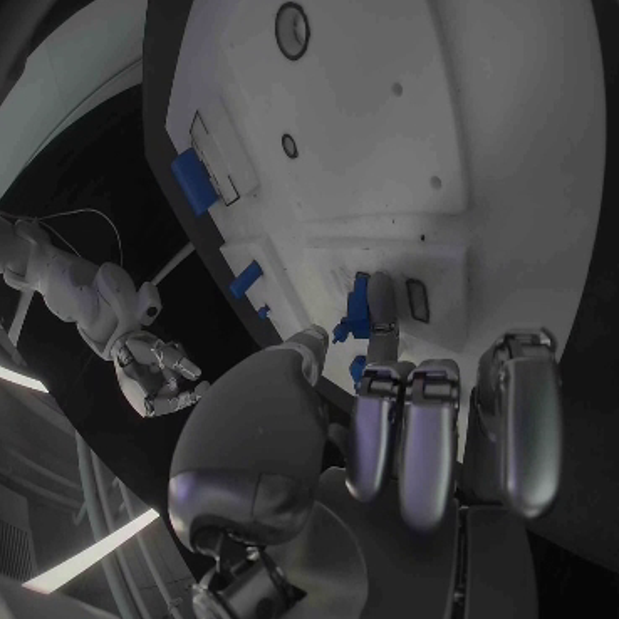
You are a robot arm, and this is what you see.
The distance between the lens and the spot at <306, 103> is 4 in.
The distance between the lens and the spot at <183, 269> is 57 in.
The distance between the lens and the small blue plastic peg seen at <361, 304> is 5 in.
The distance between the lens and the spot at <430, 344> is 5 in.
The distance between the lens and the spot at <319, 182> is 5 in.
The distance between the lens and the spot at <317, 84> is 3 in.
